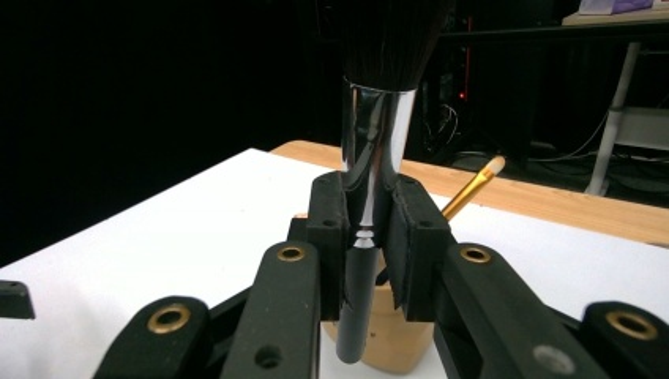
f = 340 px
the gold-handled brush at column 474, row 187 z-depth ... 18.6cm
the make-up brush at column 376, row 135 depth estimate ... 8.3cm
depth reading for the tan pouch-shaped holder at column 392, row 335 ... 19.1cm
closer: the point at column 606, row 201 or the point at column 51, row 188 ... the point at column 606, row 201
